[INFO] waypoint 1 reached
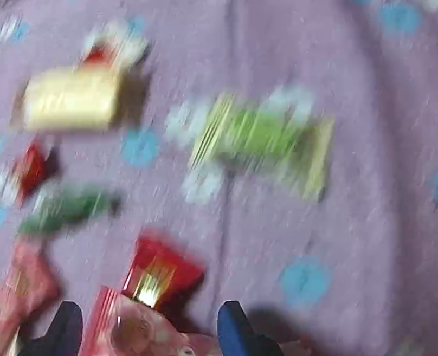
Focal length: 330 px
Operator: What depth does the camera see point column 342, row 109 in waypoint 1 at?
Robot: 5.6 in
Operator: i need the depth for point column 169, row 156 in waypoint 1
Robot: 6.6 in
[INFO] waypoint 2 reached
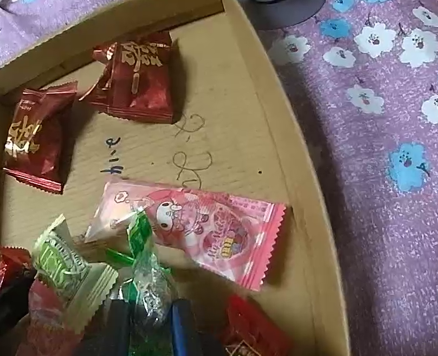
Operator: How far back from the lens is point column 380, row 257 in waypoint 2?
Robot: 5.2 in
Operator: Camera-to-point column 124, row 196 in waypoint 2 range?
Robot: 5.9 in
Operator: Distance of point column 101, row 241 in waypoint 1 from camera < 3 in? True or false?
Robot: False
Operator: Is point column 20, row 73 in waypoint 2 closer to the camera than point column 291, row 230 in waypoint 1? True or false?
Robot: False
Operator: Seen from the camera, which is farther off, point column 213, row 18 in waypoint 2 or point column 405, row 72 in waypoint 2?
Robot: Point column 213, row 18 in waypoint 2
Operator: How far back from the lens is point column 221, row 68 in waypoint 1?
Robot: 6.8 in
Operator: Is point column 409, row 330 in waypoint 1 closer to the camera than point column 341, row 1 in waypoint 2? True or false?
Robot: True
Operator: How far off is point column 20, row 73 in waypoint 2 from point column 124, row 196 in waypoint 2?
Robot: 6.2 in
